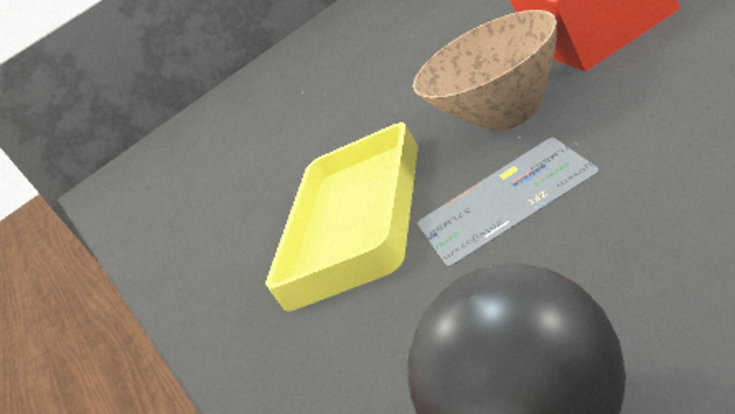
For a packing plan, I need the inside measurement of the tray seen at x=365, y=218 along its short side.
66 millimeters
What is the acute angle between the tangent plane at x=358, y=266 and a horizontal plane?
89°
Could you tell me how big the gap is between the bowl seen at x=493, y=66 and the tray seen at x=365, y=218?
29 millimeters
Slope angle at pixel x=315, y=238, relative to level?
0°
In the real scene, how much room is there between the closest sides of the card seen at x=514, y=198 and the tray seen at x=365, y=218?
6 millimeters
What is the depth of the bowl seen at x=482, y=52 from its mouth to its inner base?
36 millimeters
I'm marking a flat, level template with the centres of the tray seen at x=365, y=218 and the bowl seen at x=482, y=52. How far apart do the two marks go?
112 millimeters
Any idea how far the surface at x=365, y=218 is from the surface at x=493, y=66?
127 millimeters
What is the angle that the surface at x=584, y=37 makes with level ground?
90°
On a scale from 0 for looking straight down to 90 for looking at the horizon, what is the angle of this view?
64°
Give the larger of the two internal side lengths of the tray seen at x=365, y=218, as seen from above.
127 millimeters
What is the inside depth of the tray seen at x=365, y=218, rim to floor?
13 millimeters
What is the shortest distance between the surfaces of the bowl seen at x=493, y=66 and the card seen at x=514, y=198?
26 millimeters
